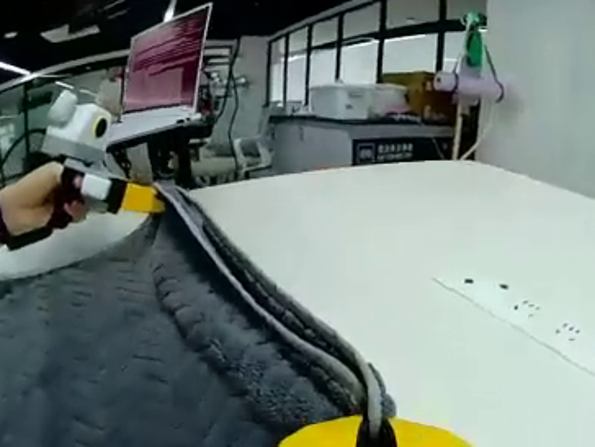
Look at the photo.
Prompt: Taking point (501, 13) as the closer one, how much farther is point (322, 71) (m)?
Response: roughly 3.10 m

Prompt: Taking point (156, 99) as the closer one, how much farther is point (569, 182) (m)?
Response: roughly 1.07 m

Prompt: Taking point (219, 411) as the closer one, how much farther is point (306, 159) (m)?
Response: roughly 2.36 m

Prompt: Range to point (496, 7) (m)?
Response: roughly 1.89 m

